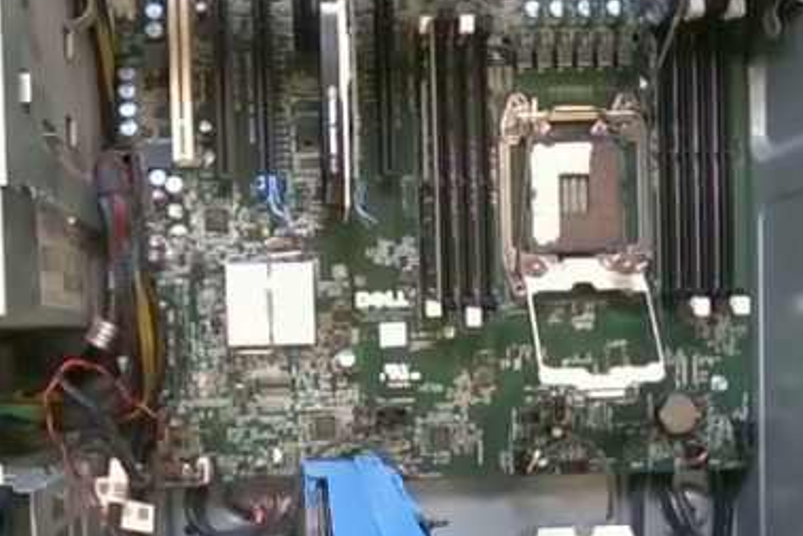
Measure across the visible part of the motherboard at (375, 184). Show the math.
True size ≈ 31.3 cm
Edges: (149, 192), (744, 172)
Size in the image = √((744 - 149)² + (192 - 172)²) = 595 px
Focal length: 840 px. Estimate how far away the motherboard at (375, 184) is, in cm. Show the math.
Depth = focal length · true size / size in the image = 840 · 31.3 / 595 = 44.2 cm
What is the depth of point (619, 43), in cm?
43.2
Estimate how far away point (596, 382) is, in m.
0.44
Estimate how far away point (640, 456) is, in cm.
44.9
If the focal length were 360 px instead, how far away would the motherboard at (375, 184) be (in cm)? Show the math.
Depth = focal length · true size / size in the image = 360 · 31.3 / 595 = 18.9 cm
